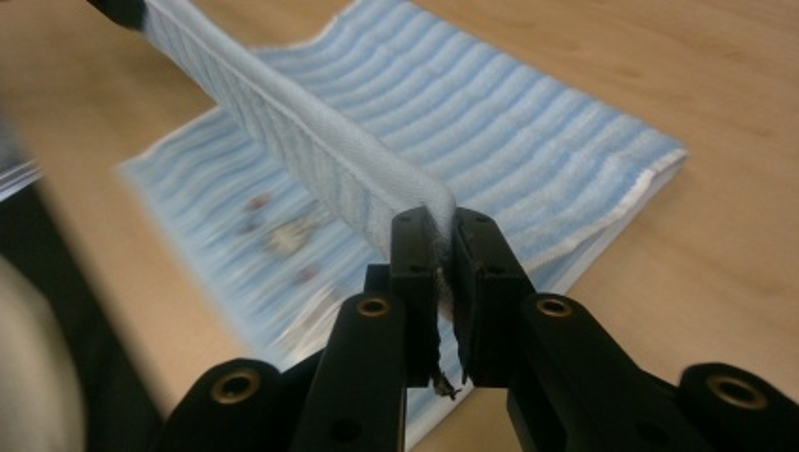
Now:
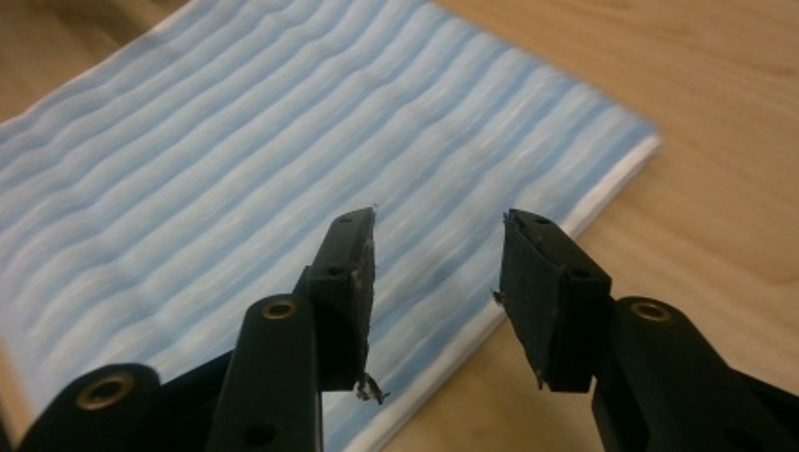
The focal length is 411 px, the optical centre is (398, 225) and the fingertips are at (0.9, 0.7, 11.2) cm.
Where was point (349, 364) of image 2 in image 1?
[427, 361]
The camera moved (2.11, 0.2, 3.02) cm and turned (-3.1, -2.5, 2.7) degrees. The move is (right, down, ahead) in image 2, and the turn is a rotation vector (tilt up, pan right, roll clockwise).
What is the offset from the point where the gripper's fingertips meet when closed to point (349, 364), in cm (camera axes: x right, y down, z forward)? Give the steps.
Same point in image 1: (427, 361)
Lens distortion: small
Without the rotation = (427, 361) rotated by (3.1, 2.5, -2.7) degrees = (450, 335)
Parallax in x = 450 − 349 = 101 px
Pixels from centre = 450 − 398 = 52 px
Depth = (focal length × move right − pixels from centre × move ahead) / parallax = (411 × 2.11 − 52 × 3.02) / 101 = (867.21 − 157.04) / 101 = 710.17 / 101 = 7.0 cm
Right of the camera = (x − centre x) × depth / focal length = (349 − 398) × 7.0 / 411 = -0.8 cm
Down from the camera = (y − centre y) × depth / focal length = (364 − 225) × 7.0 / 411 = 2.4 cm
From the fingertips = (right, down, depth) − fingertips = (-0.8, 2.4, 7.0) − (0.9, 0.7, 11.2) = (-1.7, 1.7, -4.2) cm
Would closing now pinch that exact spot? maybe
